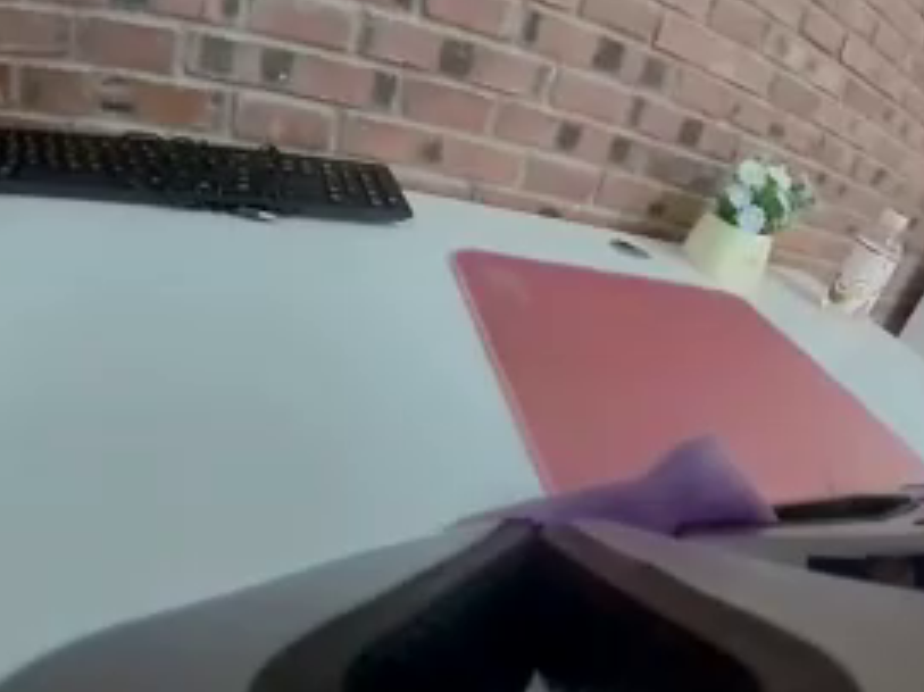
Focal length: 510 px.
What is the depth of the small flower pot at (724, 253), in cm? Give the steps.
Physical span ≈ 11.9 cm
Edge pixels: (688, 233), (761, 270)
Span in the image = √((761 − 688)² + (270 − 233)²) = 82 px
Distance from the camera = focal length × physical span / span in the image = 510 × 11.9 / 82 = 74.0 cm
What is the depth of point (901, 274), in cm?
121.4
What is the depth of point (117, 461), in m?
0.182
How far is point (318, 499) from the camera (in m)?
0.209
